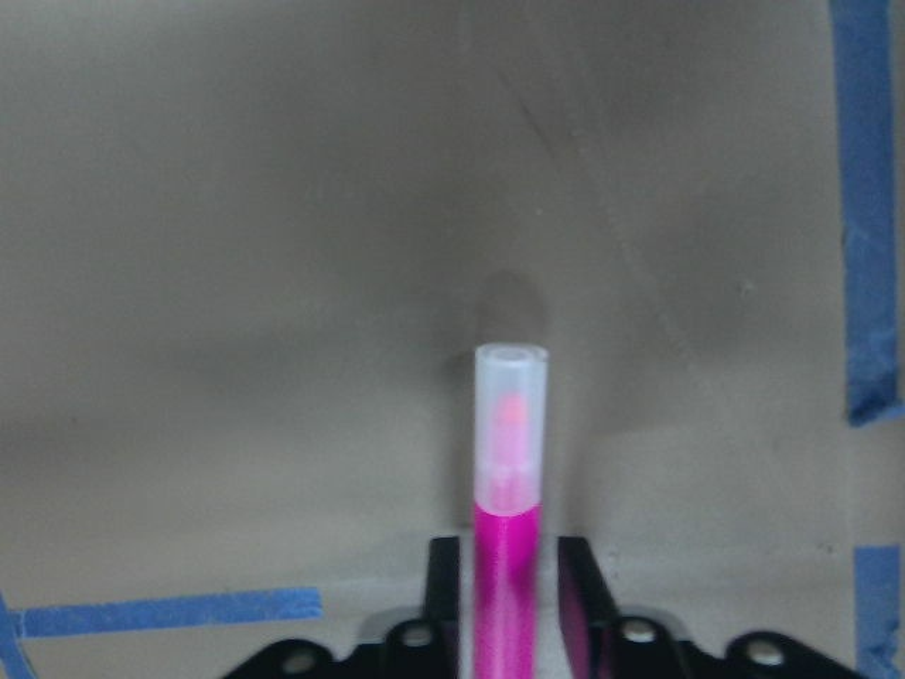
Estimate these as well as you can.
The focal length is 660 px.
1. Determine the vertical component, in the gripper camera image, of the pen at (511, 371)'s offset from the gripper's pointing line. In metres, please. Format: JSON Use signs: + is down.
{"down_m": -0.052}
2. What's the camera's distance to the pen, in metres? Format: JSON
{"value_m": 0.145}
